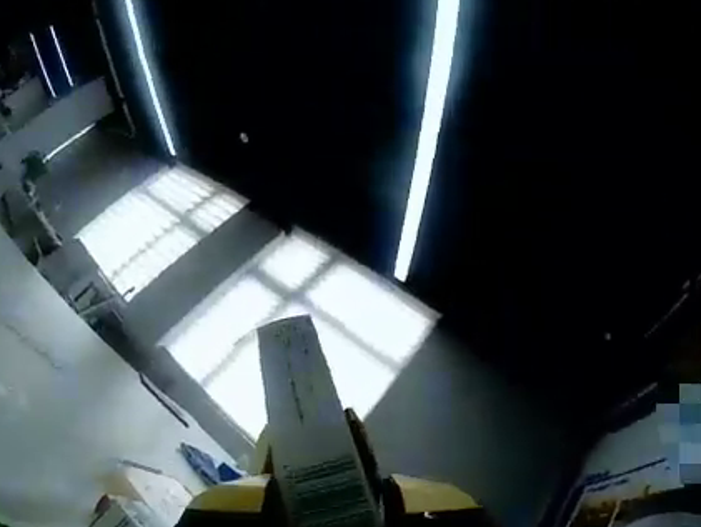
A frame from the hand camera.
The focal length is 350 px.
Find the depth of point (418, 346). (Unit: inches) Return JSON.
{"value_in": 109.3}

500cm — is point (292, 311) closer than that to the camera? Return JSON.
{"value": true}

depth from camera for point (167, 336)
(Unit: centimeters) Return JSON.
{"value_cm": 274.6}

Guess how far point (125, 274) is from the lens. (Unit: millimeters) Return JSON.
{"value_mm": 3204}

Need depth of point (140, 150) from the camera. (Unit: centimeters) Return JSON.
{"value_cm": 458.3}

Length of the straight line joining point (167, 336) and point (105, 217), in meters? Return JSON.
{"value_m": 2.259}

